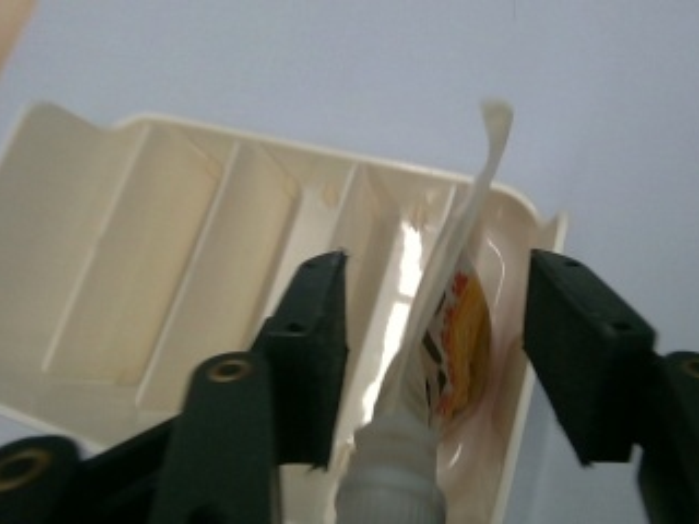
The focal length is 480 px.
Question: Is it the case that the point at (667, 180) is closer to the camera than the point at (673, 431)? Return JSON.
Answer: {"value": false}

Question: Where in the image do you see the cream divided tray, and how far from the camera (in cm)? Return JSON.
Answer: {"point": [125, 249], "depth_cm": 24.0}

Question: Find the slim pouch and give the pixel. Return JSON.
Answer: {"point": [461, 328]}

